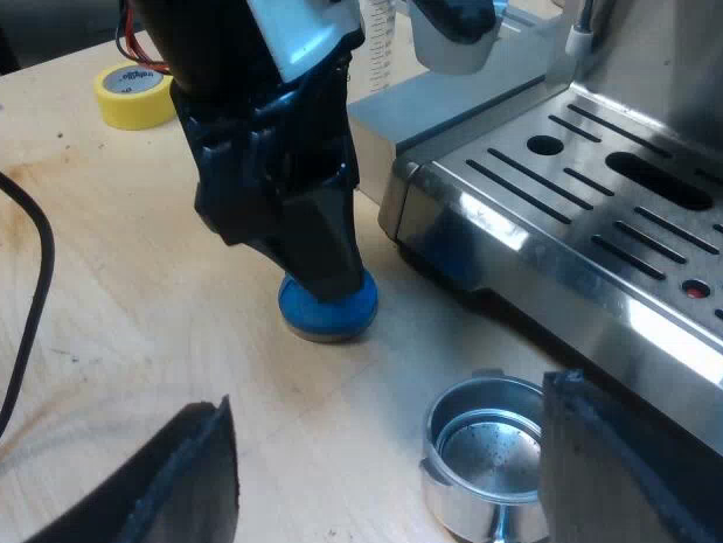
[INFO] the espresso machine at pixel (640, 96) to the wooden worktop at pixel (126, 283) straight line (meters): 0.29
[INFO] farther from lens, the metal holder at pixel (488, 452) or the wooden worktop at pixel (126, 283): wooden worktop
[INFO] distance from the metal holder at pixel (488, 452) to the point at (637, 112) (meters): 0.21
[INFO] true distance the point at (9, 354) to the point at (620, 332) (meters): 0.29
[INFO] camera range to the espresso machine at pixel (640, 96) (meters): 0.38
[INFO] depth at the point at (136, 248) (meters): 0.41
